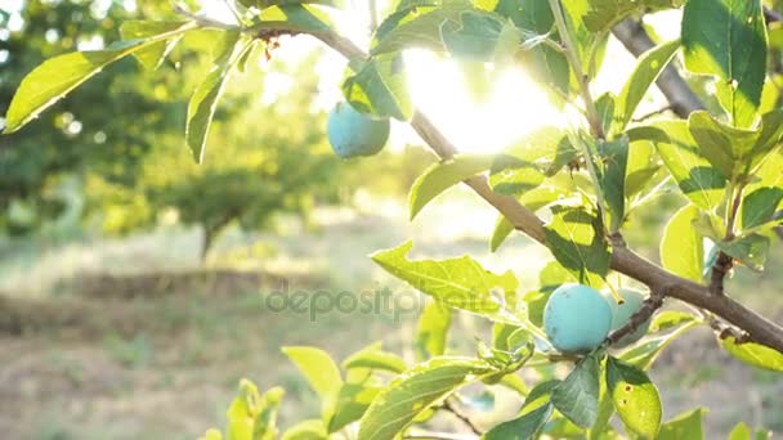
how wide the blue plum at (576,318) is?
2.8 cm

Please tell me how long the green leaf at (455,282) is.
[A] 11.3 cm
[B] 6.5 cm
B

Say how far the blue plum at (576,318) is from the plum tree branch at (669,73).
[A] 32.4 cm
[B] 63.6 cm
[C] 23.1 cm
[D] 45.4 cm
A

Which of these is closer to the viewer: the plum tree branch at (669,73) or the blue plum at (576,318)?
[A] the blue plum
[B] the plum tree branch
A

